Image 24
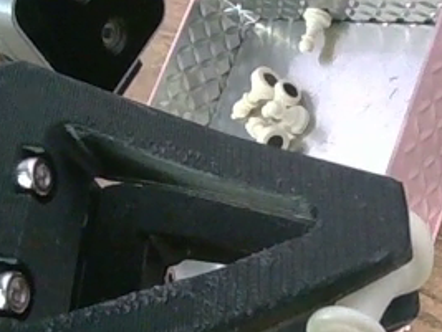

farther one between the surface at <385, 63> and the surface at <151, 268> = The surface at <385, 63>.
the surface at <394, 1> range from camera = 29.9cm.
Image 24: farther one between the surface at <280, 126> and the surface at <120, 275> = The surface at <280, 126>.
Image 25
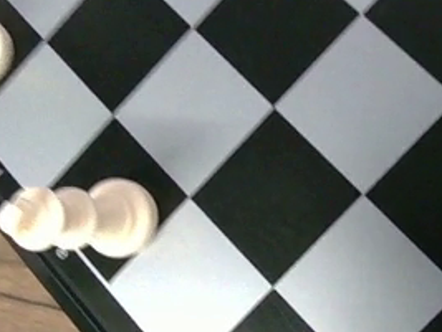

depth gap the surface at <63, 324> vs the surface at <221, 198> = 3.1cm.
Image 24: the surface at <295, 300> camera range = 10.1cm.
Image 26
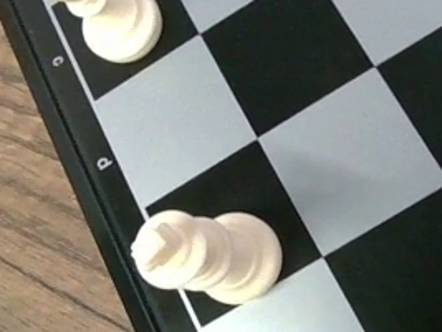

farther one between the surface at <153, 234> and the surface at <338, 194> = The surface at <338, 194>.
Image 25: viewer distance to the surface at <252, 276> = 15.9cm.
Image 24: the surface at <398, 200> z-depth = 10.9cm.
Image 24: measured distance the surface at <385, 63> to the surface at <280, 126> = 6.5cm.
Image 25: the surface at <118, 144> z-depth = 17.6cm.
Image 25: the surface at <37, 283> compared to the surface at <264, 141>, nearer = The surface at <264, 141>.
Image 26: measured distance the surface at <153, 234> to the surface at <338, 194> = 5.2cm.
